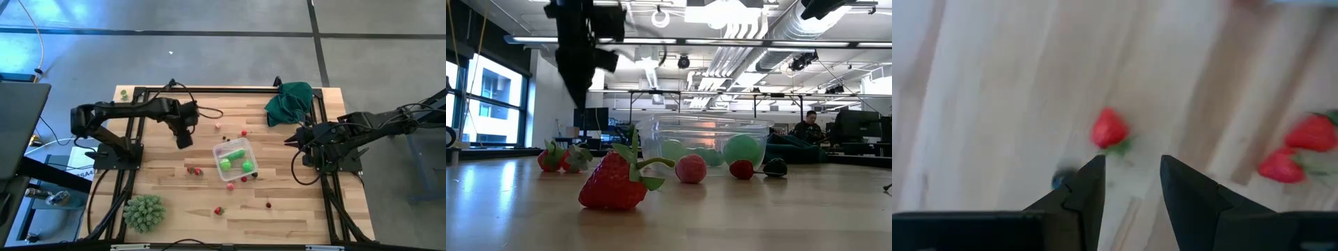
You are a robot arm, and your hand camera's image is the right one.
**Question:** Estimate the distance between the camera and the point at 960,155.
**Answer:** approximately 20.8 centimeters

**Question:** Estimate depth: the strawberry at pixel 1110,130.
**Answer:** approximately 17.8 centimeters

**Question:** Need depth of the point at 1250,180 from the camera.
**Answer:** approximately 21.7 centimeters

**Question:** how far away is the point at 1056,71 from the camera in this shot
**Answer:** approximately 19.5 centimeters

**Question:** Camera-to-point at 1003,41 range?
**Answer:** approximately 19.0 centimeters

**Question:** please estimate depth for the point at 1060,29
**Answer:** approximately 18.8 centimeters

